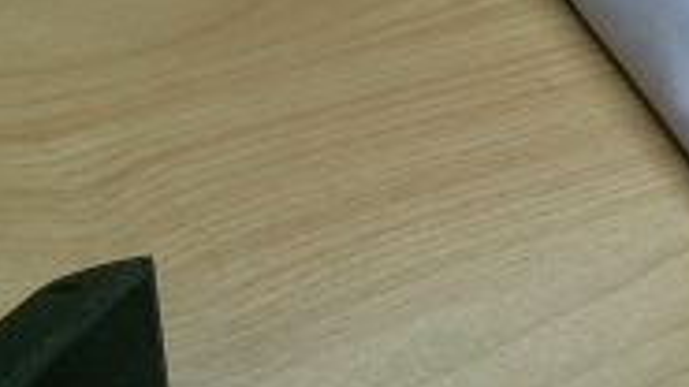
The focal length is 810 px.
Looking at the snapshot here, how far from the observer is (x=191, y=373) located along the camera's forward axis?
0.13 meters

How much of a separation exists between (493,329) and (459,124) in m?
0.05

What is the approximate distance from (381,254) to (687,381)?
60mm

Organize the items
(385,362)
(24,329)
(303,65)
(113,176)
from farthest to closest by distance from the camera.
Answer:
(303,65) → (113,176) → (385,362) → (24,329)

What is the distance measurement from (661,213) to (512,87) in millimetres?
44

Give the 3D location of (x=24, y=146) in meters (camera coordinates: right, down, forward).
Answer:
(-0.061, -0.009, 0.162)

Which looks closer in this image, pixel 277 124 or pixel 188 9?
pixel 277 124

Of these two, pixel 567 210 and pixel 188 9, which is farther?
pixel 188 9

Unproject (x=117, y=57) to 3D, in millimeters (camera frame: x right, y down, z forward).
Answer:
(-48, -29, 179)

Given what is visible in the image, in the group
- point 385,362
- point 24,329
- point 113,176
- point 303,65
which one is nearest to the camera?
point 24,329

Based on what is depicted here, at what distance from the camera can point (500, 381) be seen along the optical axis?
135 millimetres

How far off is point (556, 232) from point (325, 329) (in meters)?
0.05

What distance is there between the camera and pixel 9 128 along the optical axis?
164mm

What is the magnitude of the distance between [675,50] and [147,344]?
0.440ft

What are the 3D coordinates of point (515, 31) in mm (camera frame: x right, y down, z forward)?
(41, -39, 193)

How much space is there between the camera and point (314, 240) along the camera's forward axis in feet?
0.50

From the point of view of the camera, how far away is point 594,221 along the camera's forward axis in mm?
158

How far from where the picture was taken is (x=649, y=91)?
17.5 centimetres

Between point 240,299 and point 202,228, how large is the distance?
0.02 m

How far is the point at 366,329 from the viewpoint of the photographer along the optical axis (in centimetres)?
14.1

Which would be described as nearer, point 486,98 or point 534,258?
point 534,258

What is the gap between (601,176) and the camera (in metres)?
0.17

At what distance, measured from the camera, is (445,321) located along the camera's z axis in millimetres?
142
